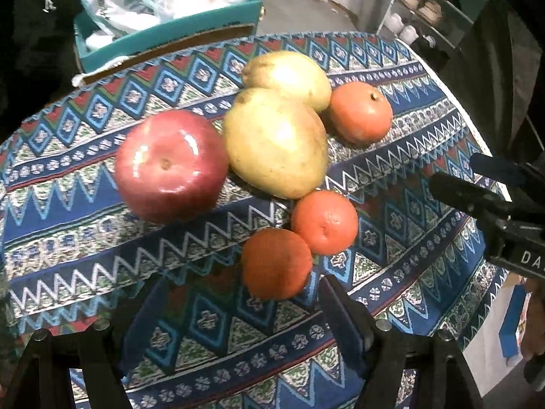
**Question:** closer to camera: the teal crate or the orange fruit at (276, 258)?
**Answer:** orange fruit

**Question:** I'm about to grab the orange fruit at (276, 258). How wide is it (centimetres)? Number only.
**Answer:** 4.1

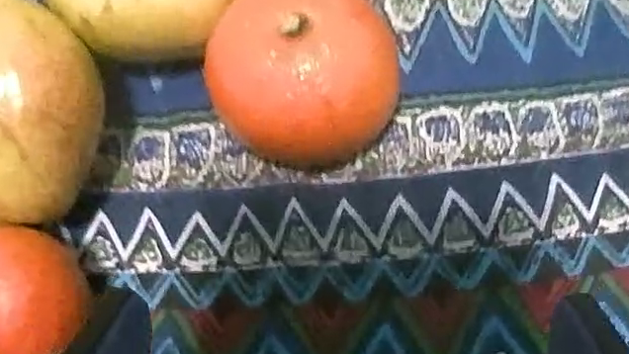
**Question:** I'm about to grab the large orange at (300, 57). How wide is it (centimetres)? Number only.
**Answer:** 6.3

